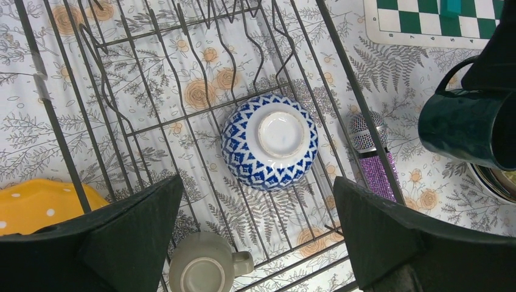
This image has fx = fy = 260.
What direction, left or right, puts the gripper in line with the rack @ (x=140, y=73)? Answer: I'd say left.
How deep is the rack relative to the fingertips, in the gripper's pointing direction? Answer: That'd be 19.8 cm.
What's the remaining forward stroke to the bowl @ (x=269, y=139)? Answer: 9.4 cm forward.
How far forward, along the gripper's axis, is the dark teal mug from the tips of the jaws? Answer: Around 10.8 cm forward.
Must the jaws be moved left so they line up with the cup @ (x=207, y=267)? Return a boolean. Answer: True
In which direction and by how much should the end effector translate sideways to align with the bowl @ (x=269, y=139)? Answer: 1.3 cm right, more or less.
How far do I shift left or right to line up with the dark teal mug? Answer: Something like 21.6 cm right.
